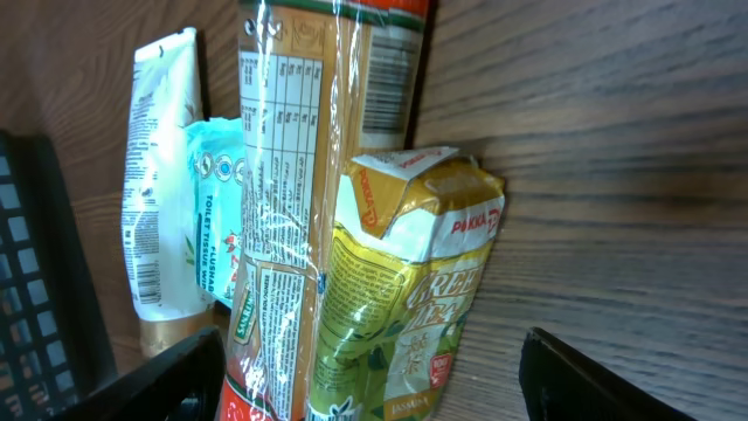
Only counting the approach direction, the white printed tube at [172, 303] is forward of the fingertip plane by 13 centimeters.
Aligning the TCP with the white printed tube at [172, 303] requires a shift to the left.
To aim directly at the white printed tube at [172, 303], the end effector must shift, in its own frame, down.
